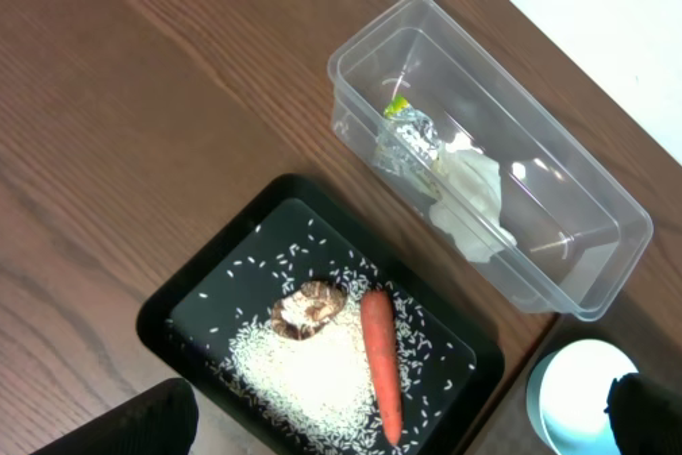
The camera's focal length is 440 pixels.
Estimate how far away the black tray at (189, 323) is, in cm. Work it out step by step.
Real size ≈ 28.7 cm
Opposite edges: (207, 245), (452, 453)
Size in pixels = √((452 − 207)² + (453 − 245)²) = 321 px
Distance = focal length × real size / size in pixels = 440 × 28.7 / 321 = 39.3 cm
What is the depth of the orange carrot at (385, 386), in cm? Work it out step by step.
Real size ≈ 13.5 cm
Opposite edges: (373, 290), (393, 444)
Size in pixels = √((393 − 373)² + (444 − 290)²) = 155 px
Distance = focal length × real size / size in pixels = 440 × 13.5 / 155 = 38.3 cm
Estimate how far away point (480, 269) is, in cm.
45.4
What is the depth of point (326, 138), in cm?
44.7
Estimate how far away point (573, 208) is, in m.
0.467
